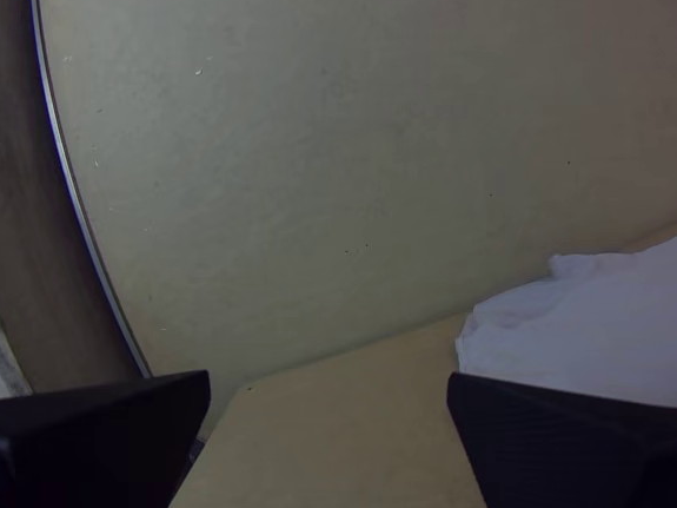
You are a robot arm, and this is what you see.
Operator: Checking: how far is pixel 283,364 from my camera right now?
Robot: It's 603 millimeters away.
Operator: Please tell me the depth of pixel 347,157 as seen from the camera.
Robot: 550 millimeters.
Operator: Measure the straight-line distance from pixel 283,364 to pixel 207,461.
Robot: Close to 253 millimeters.
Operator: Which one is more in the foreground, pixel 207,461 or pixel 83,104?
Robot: The nearer one is pixel 207,461.
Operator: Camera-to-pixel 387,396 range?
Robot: The depth is 377 millimeters.
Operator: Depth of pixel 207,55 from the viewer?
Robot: The depth is 537 millimeters.
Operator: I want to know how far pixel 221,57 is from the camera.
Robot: 536 millimeters.
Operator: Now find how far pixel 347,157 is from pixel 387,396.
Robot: Best guess: 323 millimeters.
